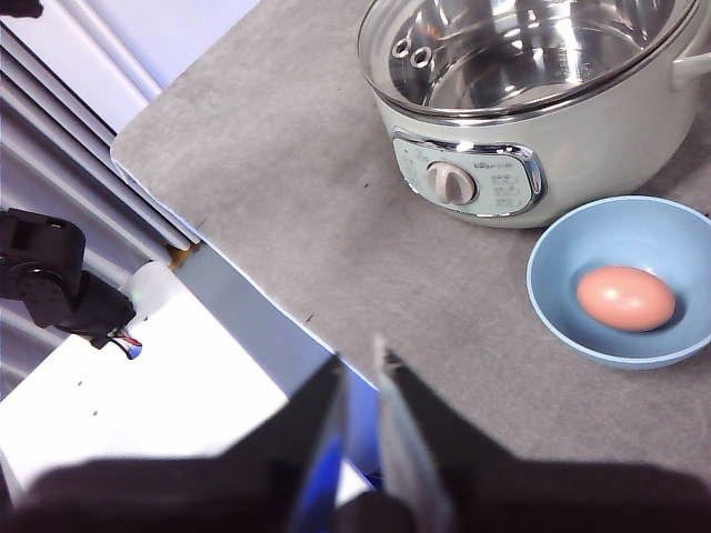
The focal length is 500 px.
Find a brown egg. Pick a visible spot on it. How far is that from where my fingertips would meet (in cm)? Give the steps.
Where the fingertips would meet: at (363, 361), depth ≈ 13.4 cm
Brown egg: at (624, 298), depth ≈ 32.5 cm
Forward = object depth − fingertip depth = 32.5 − 13.4 = 19.1 cm
Right of the fingertips ≈ 16.8 cm
Down from the fingertips ≈ -0.5 cm
Straight-line distance = √(forward² + right² + down²) = √(19.1² + 16.8² + (-0.5)²) = 25.4 cm
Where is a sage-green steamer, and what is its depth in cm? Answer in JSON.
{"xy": [589, 166], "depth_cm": 33.5}
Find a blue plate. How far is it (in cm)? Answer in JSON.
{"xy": [578, 250], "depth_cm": 36.1}
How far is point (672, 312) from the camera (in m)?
0.321
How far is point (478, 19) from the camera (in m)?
0.438
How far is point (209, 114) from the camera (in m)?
0.706
